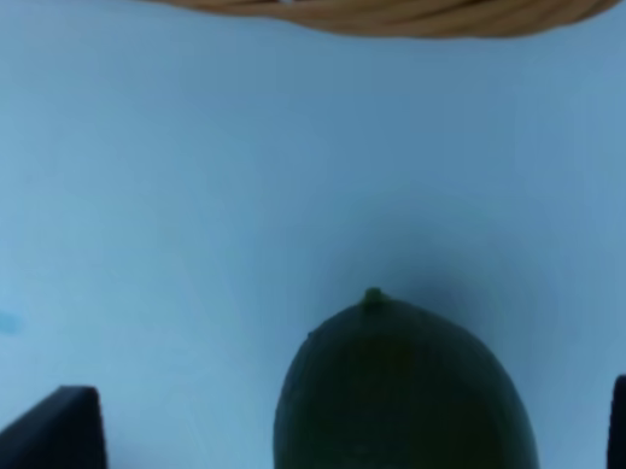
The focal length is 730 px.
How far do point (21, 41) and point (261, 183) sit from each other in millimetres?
77

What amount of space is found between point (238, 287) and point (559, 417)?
0.097 meters

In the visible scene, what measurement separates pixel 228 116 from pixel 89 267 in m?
0.058

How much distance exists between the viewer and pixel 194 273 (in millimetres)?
209

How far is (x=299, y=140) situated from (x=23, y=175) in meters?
0.078

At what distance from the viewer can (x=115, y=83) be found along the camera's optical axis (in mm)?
207

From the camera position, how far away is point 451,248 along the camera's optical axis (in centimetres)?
20.5

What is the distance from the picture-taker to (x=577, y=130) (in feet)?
0.659

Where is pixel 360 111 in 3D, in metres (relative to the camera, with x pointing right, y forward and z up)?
(0.013, 0.204, 0.034)

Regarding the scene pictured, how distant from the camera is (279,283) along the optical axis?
0.683 feet

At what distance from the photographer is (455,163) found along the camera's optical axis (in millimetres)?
203

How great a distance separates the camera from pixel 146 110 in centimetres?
20.7

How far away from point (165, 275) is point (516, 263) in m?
0.099

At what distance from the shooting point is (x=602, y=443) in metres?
0.206

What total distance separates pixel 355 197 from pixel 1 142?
0.100 meters

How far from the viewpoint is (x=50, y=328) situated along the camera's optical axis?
0.213m

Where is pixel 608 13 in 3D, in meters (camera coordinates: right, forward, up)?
(0.080, 0.198, 0.060)

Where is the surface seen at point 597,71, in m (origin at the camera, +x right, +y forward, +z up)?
(0.078, 0.200, 0.044)
